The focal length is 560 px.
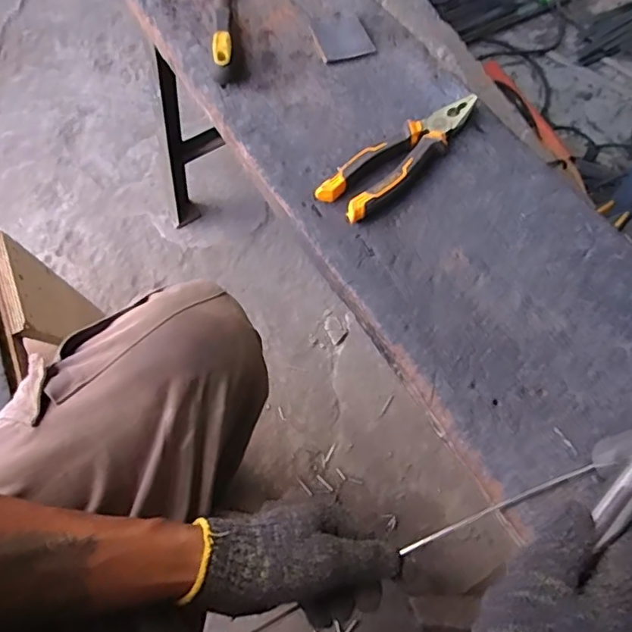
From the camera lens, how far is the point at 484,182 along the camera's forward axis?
21.34 inches

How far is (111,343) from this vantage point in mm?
401

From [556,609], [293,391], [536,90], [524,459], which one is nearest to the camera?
[556,609]

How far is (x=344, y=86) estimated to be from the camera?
1.979 feet

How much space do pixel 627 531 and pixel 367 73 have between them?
0.500 m

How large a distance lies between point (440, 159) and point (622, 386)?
26.8 centimetres

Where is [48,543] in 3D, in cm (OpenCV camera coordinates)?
(-15.7, 13.3, 32.5)

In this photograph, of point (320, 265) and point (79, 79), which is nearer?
point (320, 265)

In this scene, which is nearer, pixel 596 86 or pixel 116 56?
pixel 116 56

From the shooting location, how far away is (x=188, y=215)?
1.017 metres

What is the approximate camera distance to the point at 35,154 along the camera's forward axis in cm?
108.8

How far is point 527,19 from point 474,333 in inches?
59.39

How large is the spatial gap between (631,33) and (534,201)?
1.425 metres

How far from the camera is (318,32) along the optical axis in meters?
0.640

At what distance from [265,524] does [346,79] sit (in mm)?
466

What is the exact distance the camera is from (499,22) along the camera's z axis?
5.237 feet

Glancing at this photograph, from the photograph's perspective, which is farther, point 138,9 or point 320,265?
point 138,9

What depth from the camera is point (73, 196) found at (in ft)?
3.492

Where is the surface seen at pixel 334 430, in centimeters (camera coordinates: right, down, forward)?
(2.8, 17.6, 85.0)

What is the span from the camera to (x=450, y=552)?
771 mm

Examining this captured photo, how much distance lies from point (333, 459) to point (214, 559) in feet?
1.593

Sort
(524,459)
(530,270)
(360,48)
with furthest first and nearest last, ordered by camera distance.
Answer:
(360,48)
(530,270)
(524,459)

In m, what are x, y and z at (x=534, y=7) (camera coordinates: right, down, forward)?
(0.642, -0.907, 1.631)
